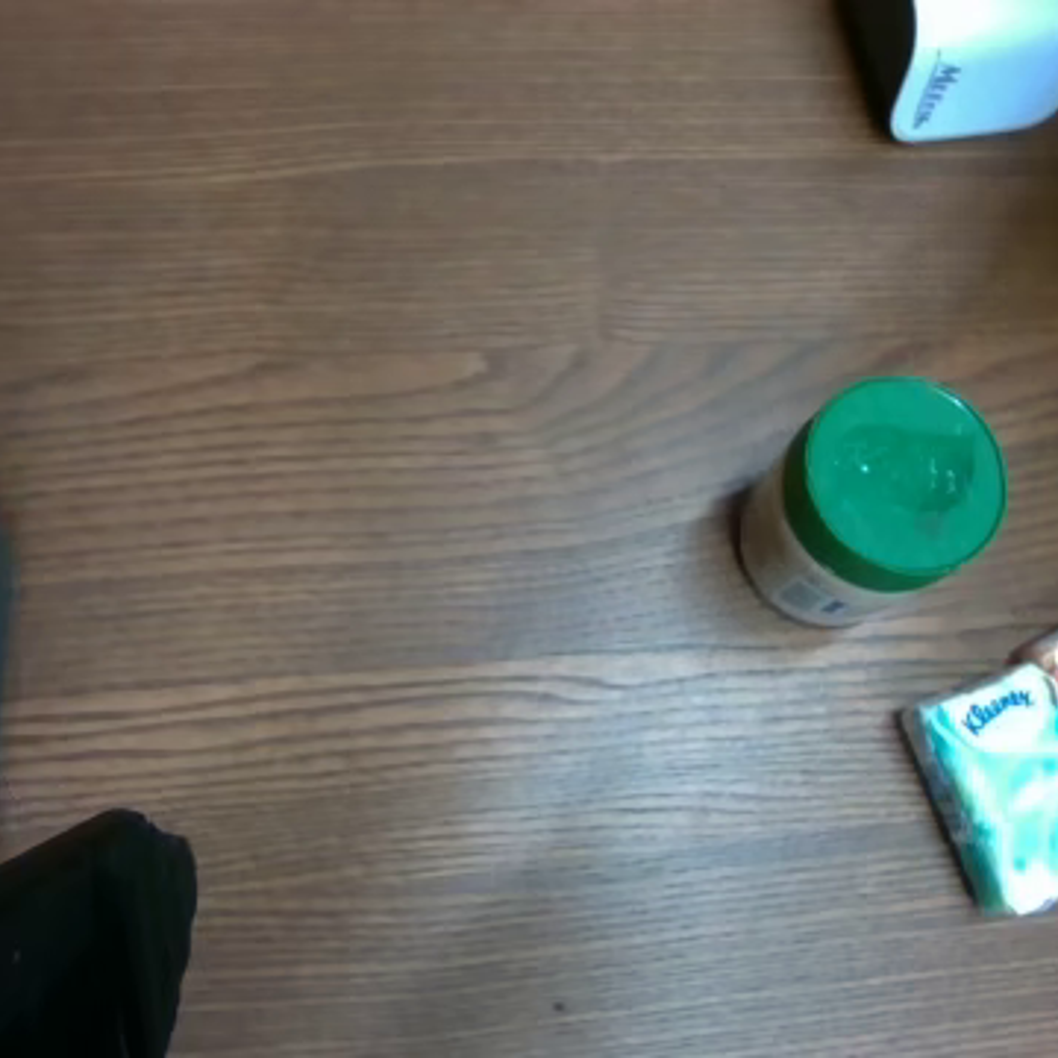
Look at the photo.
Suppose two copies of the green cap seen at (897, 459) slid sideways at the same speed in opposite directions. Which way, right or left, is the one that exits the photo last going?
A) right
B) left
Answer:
B)
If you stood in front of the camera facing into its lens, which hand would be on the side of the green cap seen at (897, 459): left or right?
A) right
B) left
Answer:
B)
